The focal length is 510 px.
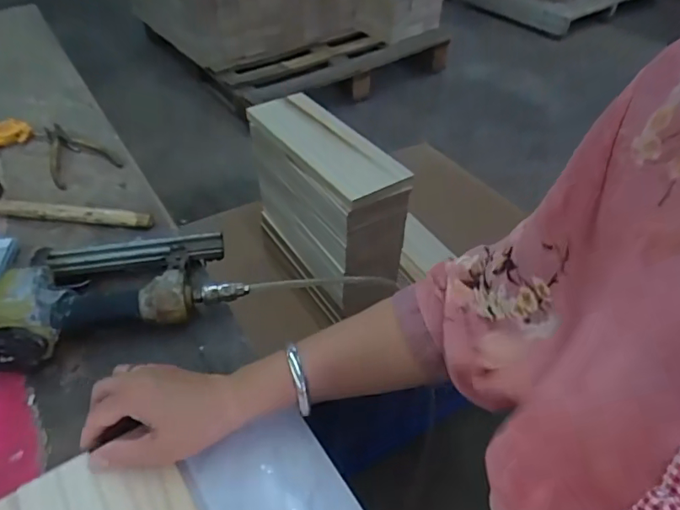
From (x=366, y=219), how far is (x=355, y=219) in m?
0.020

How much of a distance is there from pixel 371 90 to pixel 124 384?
6.817ft

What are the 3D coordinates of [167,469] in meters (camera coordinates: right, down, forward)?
(-0.139, 0.173, 0.402)

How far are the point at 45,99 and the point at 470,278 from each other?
880 mm

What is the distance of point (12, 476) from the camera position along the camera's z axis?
42.2cm

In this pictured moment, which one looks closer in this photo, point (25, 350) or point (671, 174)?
point (671, 174)

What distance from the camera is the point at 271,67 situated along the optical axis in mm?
2266

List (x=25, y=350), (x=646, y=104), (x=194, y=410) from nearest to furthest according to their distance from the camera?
1. (x=646, y=104)
2. (x=194, y=410)
3. (x=25, y=350)

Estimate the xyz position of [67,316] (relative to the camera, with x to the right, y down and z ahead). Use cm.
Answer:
(-26.8, 6.1, 49.3)

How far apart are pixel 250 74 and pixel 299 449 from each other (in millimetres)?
2025

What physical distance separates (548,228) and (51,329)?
44.8 centimetres

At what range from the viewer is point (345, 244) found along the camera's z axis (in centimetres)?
67.0

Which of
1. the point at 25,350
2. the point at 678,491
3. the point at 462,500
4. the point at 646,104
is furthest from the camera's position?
the point at 462,500

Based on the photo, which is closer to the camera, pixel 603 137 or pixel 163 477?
pixel 603 137

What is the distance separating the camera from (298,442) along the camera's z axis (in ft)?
1.391

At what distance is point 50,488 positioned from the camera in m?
0.393

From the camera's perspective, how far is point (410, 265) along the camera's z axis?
0.952 meters

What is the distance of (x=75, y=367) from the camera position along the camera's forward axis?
50.1cm

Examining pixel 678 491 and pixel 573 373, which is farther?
pixel 573 373

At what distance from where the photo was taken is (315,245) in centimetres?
76.3

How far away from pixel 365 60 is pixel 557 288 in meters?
2.248

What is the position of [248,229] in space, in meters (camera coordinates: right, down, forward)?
(-0.203, -0.055, 1.112)

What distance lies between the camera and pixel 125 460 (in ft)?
1.309
